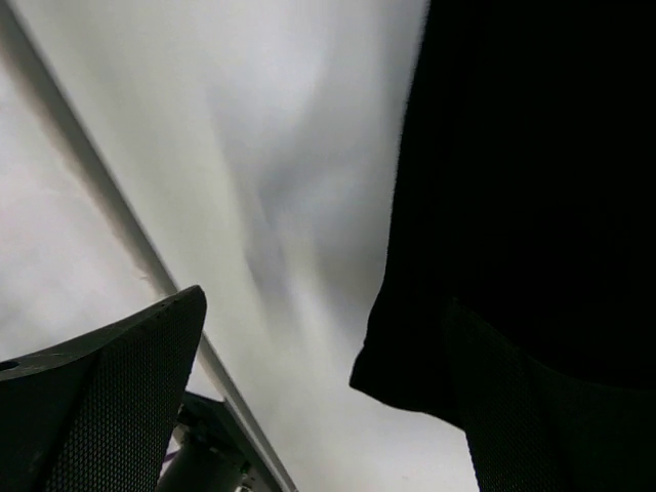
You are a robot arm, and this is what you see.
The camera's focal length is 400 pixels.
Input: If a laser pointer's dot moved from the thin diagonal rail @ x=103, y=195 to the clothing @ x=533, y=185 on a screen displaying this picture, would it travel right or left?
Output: Right.
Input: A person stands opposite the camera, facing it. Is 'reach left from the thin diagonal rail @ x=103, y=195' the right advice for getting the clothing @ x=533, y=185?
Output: Yes.
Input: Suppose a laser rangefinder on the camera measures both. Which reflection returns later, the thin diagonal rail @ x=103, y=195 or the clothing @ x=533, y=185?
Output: The thin diagonal rail.
